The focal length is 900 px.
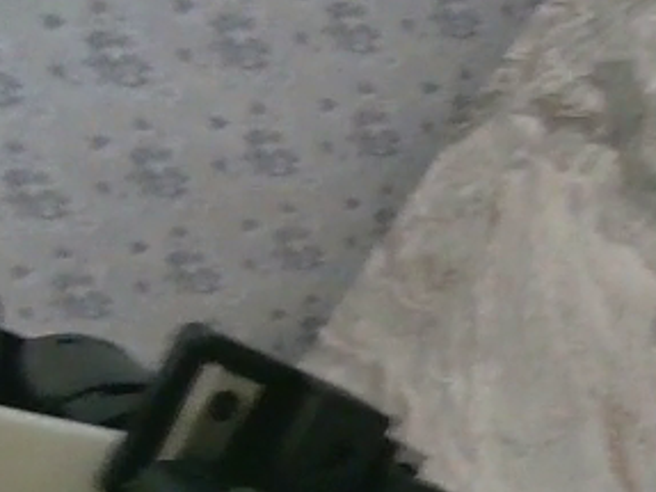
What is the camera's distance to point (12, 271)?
0.71 metres

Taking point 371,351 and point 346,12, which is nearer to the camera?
point 371,351

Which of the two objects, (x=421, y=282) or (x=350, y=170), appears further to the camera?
(x=350, y=170)

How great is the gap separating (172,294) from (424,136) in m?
0.24

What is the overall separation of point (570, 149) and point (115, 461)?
46.6 centimetres

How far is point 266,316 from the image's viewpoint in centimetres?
78.6

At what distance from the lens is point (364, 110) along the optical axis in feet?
2.44

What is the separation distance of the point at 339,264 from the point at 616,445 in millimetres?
393

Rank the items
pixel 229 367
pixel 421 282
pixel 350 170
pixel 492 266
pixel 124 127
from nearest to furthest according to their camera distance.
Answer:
pixel 229 367 < pixel 492 266 < pixel 421 282 < pixel 124 127 < pixel 350 170

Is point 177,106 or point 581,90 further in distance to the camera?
point 177,106

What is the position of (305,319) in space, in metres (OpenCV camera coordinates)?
(-0.018, 0.065, 0.796)

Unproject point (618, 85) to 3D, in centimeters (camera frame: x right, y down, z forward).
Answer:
(18.5, -10.3, 56.1)

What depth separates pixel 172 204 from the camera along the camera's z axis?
72.9cm

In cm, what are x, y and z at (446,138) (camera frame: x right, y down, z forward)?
(10.2, -9.1, 76.9)

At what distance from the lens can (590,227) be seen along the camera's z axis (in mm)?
520

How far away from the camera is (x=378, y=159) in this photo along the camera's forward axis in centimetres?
76.1

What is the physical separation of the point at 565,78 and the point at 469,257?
0.461ft

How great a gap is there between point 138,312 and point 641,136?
0.43 metres

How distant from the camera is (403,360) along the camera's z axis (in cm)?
62.2

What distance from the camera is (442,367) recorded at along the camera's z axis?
58.0 cm

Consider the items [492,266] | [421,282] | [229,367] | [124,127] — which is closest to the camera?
[229,367]

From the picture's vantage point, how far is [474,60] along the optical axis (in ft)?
2.47

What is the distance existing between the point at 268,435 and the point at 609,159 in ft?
1.38
